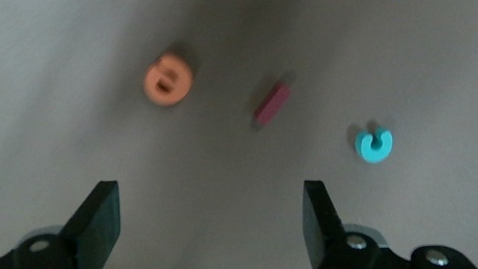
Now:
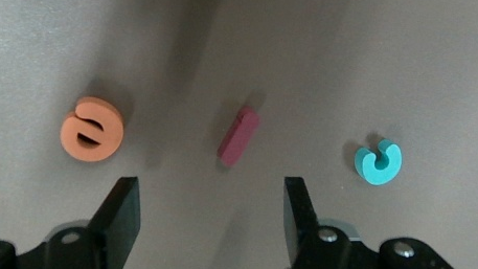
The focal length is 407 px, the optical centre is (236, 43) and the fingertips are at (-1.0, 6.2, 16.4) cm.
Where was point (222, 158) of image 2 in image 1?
[255, 120]
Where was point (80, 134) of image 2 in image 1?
[158, 82]
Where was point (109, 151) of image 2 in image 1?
[176, 99]
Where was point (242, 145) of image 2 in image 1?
[273, 111]
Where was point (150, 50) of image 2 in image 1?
[219, 28]
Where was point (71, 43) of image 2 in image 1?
[164, 12]
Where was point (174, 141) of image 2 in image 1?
[222, 101]
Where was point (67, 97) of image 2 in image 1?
[154, 51]
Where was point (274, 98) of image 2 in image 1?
[302, 80]
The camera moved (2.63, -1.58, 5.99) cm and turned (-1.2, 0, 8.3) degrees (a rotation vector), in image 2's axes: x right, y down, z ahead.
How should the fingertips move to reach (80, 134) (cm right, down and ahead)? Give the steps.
Same point in image 1: (158, 82)
Lens distortion: small
With the camera's turn undone = (158, 82) rotated by (1.2, 0, -8.3) degrees = (164, 84)
Parallax in x = 164 - 80 = 84 px
Pixels from centre = 164 - 236 = -72 px
Depth = (focal length * move right - pixels from centre * move ahead) / parallax = (407 * 2.63 - (-72) * 5.99) / 84 = (1070.41 - (-431.28)) / 84 = 1501.69 / 84 = 17.9 cm
Right of the camera = (x - centre x) * depth / focal length = (80 - 236) * 17.9 / 407 = -6.9 cm
Down from the camera = (y - centre y) * depth / focal length = (134 - 43) * 17.9 / 407 = 4.0 cm
Offset = (right, down, depth) - fingertips = (-6.9, 4.0, 17.9) - (-1.0, 6.2, 16.4) = (-5.9, -2.2, 1.5) cm
Between the fingers? no
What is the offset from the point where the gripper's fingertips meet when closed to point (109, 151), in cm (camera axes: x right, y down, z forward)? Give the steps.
Same point in image 1: (176, 99)
Lens distortion: small
With the camera's turn undone = (176, 99) rotated by (1.2, 0, -8.3) degrees = (184, 98)
Parallax in x = 184 - 109 = 75 px
Pixels from centre = 184 - 236 = -52 px
Depth = (focal length * move right - pixels from centre * move ahead) / parallax = (407 * 2.63 - (-52) * 5.99) / 75 = (1070.41 - (-311.48)) / 75 = 1381.89 / 75 = 18.4 cm
Right of the camera = (x - centre x) * depth / focal length = (109 - 236) * 18.4 / 407 = -5.7 cm
Down from the camera = (y - centre y) * depth / focal length = (151 - 43) * 18.4 / 407 = 4.9 cm
Offset = (right, down, depth) - fingertips = (-5.7, 4.9, 18.4) - (-1.0, 6.2, 16.4) = (-4.7, -1.3, 2.0) cm
Between the fingers? no
